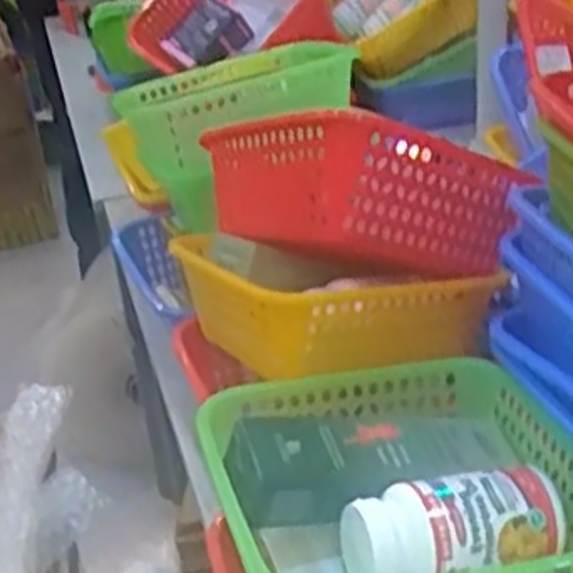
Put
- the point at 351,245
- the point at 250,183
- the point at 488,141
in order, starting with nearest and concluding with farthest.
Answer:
the point at 351,245 < the point at 250,183 < the point at 488,141

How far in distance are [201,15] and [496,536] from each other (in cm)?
106.7

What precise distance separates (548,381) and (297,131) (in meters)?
0.249

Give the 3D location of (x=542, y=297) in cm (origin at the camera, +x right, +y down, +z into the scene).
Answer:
(17.2, 0.7, 67.2)

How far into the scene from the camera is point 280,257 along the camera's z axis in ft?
2.622

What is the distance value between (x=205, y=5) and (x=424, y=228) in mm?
830

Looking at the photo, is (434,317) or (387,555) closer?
(387,555)

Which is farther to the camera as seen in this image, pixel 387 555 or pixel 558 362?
pixel 558 362

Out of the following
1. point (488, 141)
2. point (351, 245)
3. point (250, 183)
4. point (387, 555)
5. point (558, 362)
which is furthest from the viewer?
point (488, 141)

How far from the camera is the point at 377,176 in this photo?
713mm

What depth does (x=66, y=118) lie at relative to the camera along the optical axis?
2688 mm

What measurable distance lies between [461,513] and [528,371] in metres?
0.145

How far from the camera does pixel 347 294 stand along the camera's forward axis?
28.03 inches

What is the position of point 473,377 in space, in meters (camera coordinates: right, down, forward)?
(0.135, 0.066, 0.717)

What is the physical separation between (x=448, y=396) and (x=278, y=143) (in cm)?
22.6

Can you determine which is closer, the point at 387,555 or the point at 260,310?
the point at 387,555

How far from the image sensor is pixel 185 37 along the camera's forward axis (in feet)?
4.915

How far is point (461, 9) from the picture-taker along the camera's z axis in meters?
1.430

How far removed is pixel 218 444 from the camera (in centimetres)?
61.7

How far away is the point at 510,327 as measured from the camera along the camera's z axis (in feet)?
2.326

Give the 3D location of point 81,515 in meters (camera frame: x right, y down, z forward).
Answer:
(-0.162, 0.180, 0.784)

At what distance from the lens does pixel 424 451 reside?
2.095 ft

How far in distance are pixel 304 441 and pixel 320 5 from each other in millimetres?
969
